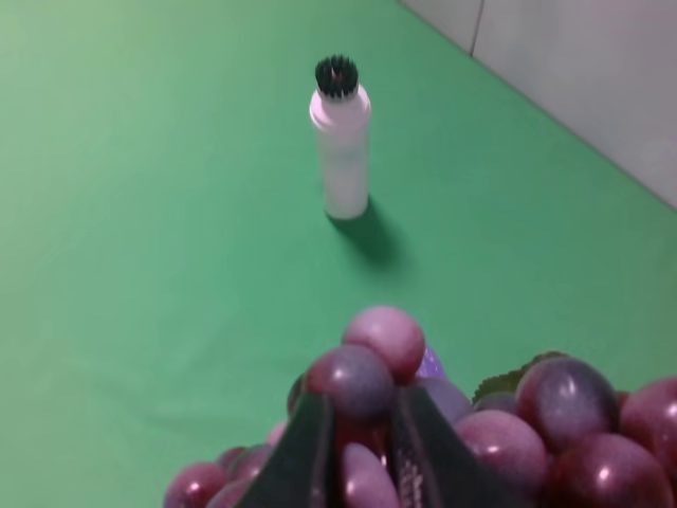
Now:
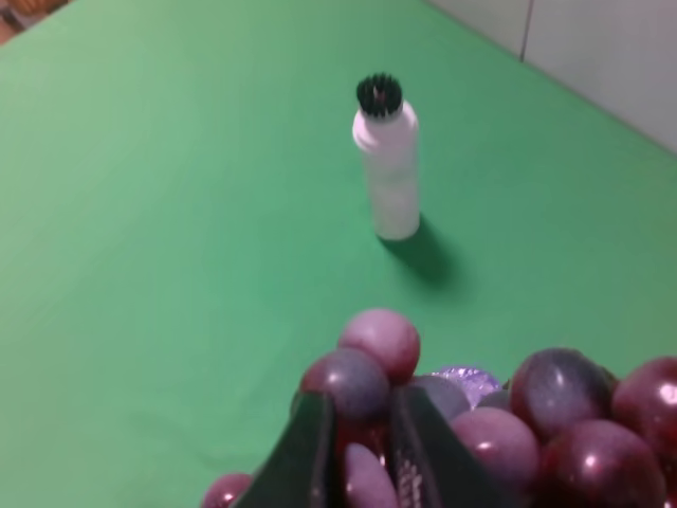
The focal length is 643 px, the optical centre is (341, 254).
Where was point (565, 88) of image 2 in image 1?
[510, 86]
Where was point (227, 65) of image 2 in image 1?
[186, 40]
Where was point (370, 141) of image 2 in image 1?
[326, 120]
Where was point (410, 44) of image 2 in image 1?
[367, 34]
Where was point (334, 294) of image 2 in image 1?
[284, 269]
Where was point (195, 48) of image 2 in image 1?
[153, 20]
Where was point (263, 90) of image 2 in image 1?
[221, 67]
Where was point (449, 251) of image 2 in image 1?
[394, 232]
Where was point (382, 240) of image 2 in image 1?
[331, 219]
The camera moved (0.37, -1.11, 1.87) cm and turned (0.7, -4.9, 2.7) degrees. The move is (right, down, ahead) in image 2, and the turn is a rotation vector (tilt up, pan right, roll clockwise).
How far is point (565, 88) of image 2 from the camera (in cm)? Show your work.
Same point in image 1: (510, 86)
Lens distortion: small
Without the rotation = (510, 86) rotated by (-0.7, 4.9, -2.7) degrees = (561, 81)
Shift in y = 81 - 88 = -7 px, too small to triangulate
Depth by eye ≈ 53.7 cm
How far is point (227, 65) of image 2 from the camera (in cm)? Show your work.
Same point in image 1: (186, 40)
Lens distortion: small
Without the rotation = (186, 40) rotated by (-0.7, 4.9, -2.7) degrees = (234, 58)
Shift in x = 234 - 227 = 7 px, too small to triangulate
Depth by eye ≈ 58.5 cm
